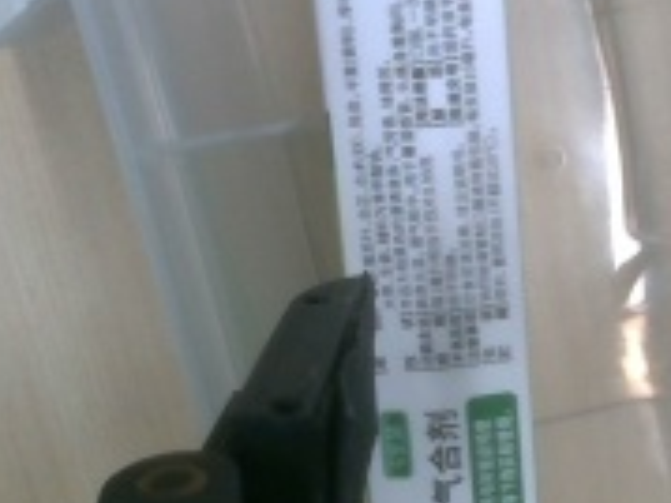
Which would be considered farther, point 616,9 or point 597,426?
point 597,426

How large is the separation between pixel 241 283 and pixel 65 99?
0.212ft

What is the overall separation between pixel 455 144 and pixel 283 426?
0.061m

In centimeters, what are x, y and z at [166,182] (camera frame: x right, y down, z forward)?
(-4.3, -1.8, 22.5)

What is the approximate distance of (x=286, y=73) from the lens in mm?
216

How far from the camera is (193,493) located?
68 mm

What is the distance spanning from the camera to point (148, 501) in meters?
0.067

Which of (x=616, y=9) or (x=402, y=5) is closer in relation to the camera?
(x=402, y=5)

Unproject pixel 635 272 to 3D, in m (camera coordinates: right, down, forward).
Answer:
(0.083, 0.006, 0.216)

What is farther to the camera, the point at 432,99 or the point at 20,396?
the point at 20,396

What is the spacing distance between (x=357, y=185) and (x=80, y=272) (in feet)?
0.425

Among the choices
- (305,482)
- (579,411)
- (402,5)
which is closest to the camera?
(305,482)

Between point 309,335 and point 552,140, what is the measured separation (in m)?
0.142

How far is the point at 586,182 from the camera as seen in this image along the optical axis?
0.213 m

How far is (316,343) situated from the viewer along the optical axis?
87mm

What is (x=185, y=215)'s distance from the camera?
0.741ft

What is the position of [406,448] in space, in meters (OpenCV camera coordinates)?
(0.012, 0.031, 0.129)

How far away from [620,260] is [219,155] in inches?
4.39

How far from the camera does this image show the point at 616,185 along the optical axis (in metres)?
0.212

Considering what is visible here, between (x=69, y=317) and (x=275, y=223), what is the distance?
6.2 cm

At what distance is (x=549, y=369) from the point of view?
0.224 meters

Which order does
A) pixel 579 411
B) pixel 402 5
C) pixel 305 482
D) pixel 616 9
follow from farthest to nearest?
pixel 579 411 > pixel 616 9 > pixel 402 5 > pixel 305 482

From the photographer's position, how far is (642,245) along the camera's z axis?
0.215 metres
